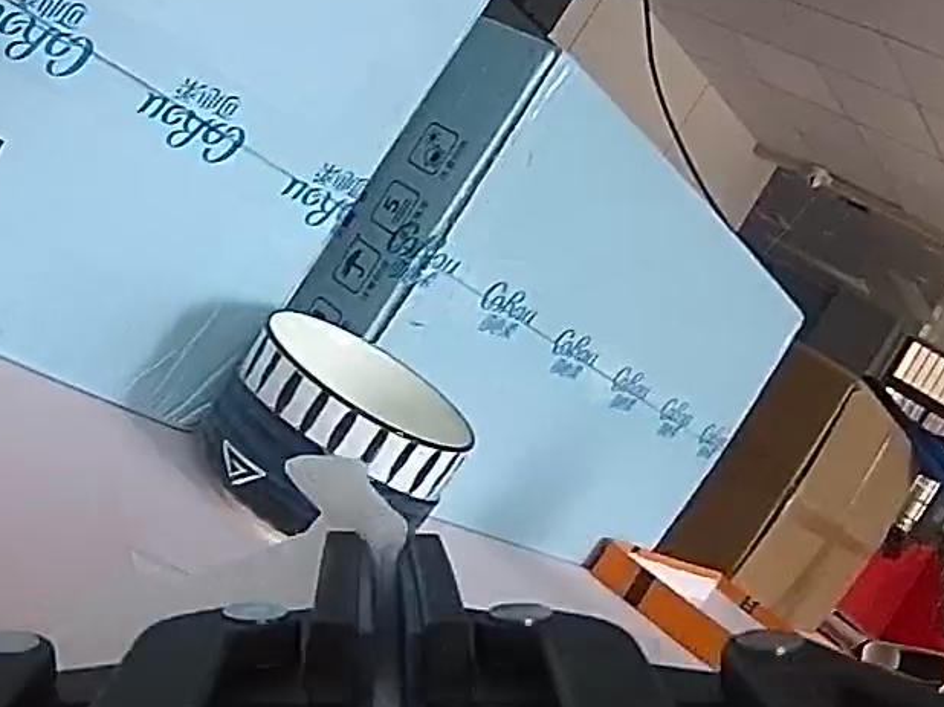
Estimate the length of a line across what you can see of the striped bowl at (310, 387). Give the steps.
Physical span ≈ 10.7 cm
Opposite edges: (234, 377), (434, 506)
Apparent span = √((434 - 234)² + (506 - 377)²) = 238 px
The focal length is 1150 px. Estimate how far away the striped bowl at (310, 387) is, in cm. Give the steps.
Depth = focal length · physical span / apparent span = 1150 · 10.7 / 238 = 51.7 cm
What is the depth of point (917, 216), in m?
5.883
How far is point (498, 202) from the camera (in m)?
0.647
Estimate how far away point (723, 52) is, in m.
5.823
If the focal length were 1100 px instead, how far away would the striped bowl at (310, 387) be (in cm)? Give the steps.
Depth = focal length · physical span / apparent span = 1100 · 10.7 / 238 = 49.5 cm
